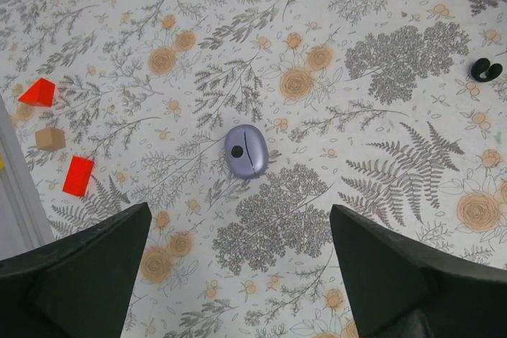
Do you disagree or agree: the gripper isn't to the left of the black earbud located at (482, 67) in the wrist camera image.
Disagree.
Which half of the frame is the worse place to drop a tool that must not touch the red box located at (81, 165), left or right?
Left.
To slide the red box located at (81, 165) toward the centre of the photo, which side of it should you push on, left or right?
Left.
Which half of the picture (left or right) would you mask so that the black earbud located at (482, 67) disappears?
Right.
